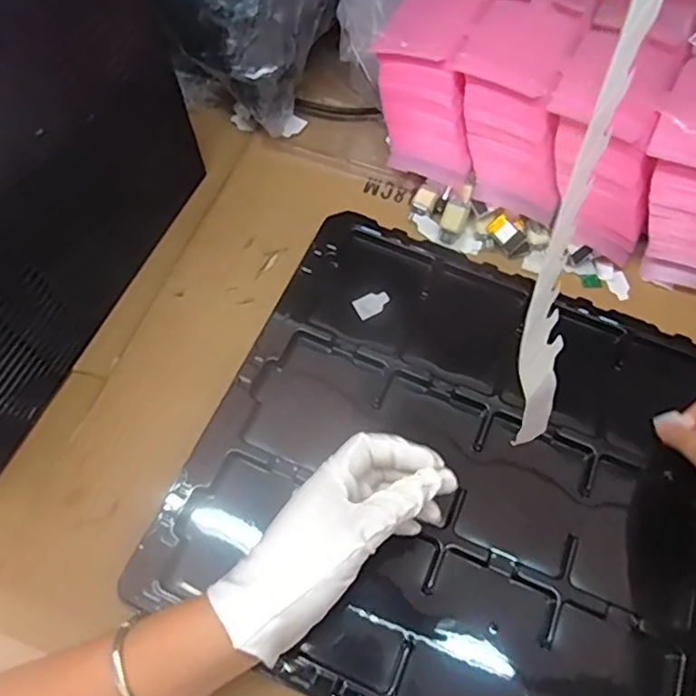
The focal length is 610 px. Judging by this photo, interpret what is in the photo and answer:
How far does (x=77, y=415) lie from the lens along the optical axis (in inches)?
18.88

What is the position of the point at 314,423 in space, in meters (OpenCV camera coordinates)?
(-0.025, 0.058, 0.478)

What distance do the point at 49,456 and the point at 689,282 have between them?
533mm

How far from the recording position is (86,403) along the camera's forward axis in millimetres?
483

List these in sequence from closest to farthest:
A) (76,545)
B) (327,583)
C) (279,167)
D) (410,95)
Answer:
(327,583), (76,545), (410,95), (279,167)

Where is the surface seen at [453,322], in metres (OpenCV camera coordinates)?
(0.086, -0.022, 0.493)

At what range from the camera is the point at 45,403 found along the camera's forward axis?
49.1 cm

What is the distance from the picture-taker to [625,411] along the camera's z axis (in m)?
0.47

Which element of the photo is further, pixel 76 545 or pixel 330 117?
pixel 330 117

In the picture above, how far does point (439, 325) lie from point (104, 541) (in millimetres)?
291

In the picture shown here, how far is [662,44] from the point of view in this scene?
0.47 m

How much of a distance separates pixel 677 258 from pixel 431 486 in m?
0.31

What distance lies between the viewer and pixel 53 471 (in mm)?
461

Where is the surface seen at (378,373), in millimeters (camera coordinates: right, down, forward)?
(25, 19, 479)

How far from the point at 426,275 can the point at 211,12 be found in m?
0.28

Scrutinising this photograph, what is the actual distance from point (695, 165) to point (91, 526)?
507 millimetres

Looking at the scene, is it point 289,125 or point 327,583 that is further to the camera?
point 289,125

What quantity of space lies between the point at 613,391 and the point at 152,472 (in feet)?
1.17

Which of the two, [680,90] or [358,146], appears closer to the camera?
[680,90]

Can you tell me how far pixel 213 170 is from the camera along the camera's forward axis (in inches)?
22.75

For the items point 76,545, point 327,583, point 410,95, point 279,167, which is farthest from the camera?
point 279,167

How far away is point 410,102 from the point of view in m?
0.50

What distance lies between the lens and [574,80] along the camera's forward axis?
1.540 ft
